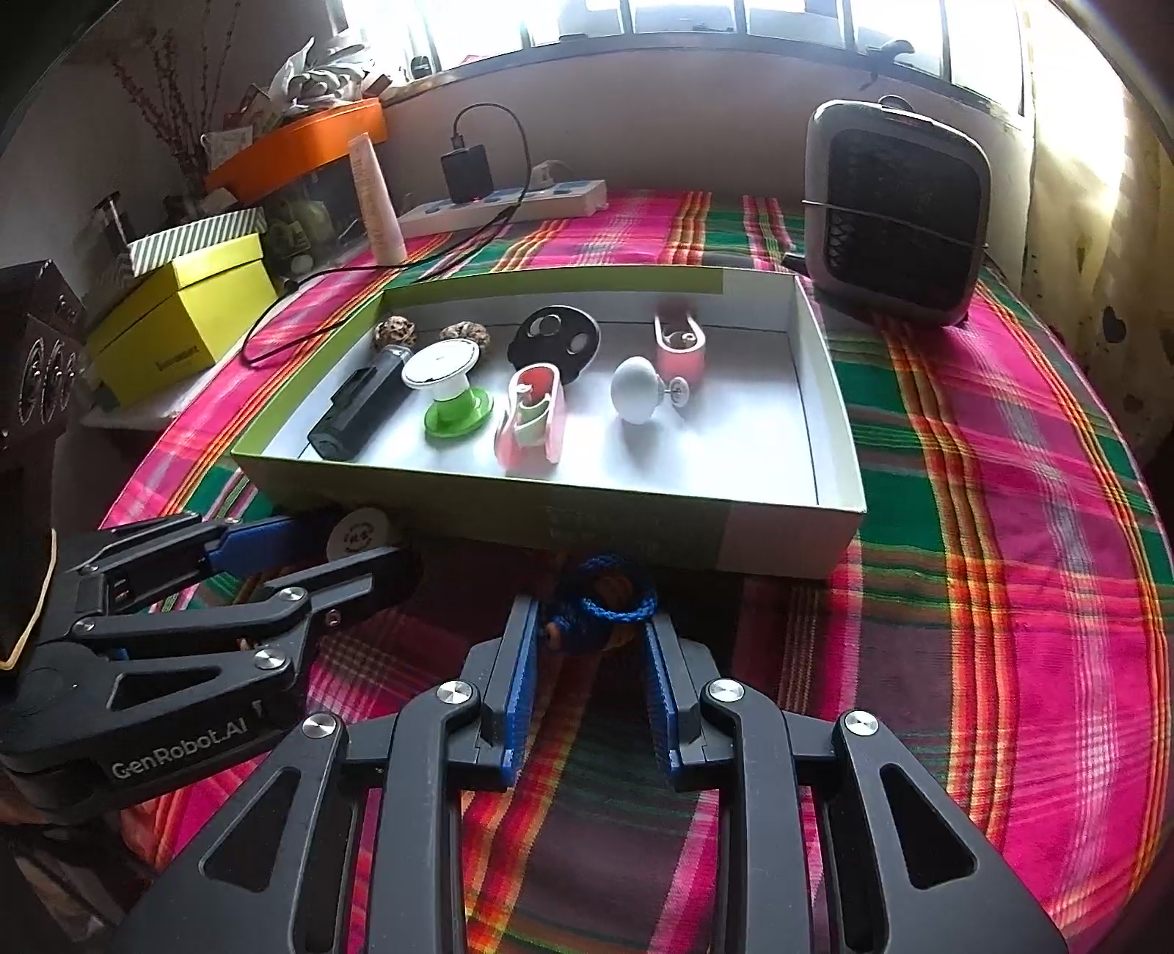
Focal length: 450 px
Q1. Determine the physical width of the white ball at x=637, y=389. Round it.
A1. 2 cm

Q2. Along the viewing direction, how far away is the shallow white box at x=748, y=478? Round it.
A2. 15 cm

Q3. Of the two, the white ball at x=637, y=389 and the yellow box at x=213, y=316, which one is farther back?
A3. the yellow box

